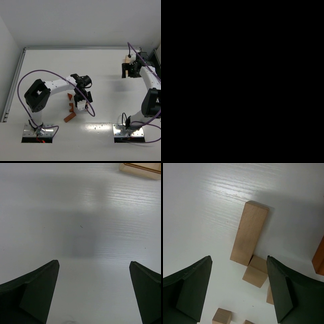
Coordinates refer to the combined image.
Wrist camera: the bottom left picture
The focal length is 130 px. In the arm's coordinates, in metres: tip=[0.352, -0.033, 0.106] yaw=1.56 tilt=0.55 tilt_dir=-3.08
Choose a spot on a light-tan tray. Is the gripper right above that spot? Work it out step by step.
Light-tan tray: pixel (153, 170)
Where the gripper would land: (96, 237)
Offset right in the image ≈ 0.077 m
Offset up in the image ≈ 0.107 m
Image right, in the arm's axes = (cos(yaw), sin(yaw)) = (cos(1.56), sin(1.56)) = (0.011, 1.000)
Image up, in the arm's axes = (-sin(yaw), cos(yaw)) = (-1.000, 0.011)
Move = offset right · image right + offset up · image up = 0.077 · (0.011, 1.000) + 0.107 · (-1.000, 0.011) = (-0.106, 0.078) m
New position = tip + move = (0.352, -0.033) + (-0.106, 0.078) = (0.246, 0.045) m
Length of the move = √((-0.106)² + 0.078²) = 0.132 m
Lined up (within 0.02 m)? 0.132 ≥ 0.02, so no
